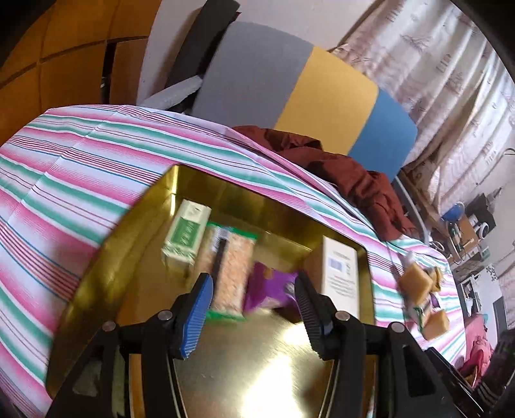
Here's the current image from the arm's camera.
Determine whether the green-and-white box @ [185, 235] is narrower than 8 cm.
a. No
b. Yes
b. Yes

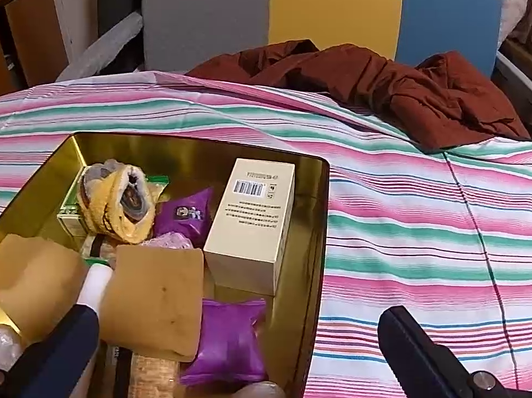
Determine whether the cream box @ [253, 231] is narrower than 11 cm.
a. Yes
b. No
a. Yes

